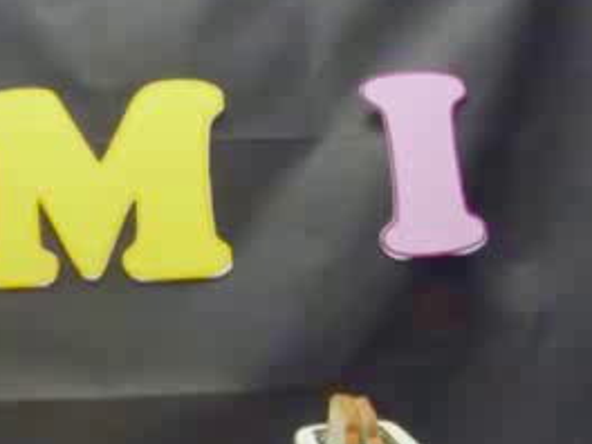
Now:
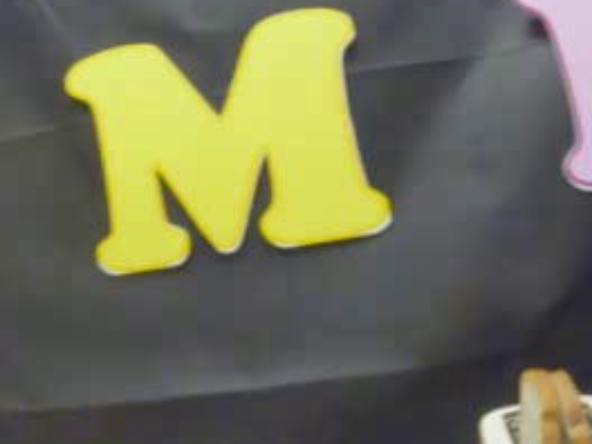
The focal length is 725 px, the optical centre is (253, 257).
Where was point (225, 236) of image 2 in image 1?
[90, 265]
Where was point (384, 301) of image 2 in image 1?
[219, 333]
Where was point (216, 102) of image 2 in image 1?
[98, 148]
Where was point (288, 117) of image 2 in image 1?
[157, 170]
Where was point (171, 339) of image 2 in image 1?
[32, 349]
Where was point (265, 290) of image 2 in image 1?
[118, 314]
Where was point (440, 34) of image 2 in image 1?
[295, 115]
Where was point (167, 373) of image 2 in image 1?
[25, 378]
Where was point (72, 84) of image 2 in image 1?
out of view
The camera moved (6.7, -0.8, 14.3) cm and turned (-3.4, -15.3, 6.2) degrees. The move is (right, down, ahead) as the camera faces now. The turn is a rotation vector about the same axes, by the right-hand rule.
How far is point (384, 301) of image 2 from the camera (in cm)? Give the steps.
In image 1: (219, 333)
Lens distortion: too large to triangulate
Depth: about 80.2 cm
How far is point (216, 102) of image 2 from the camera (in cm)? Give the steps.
In image 1: (98, 148)
Lens distortion: too large to triangulate
Depth: about 82.4 cm
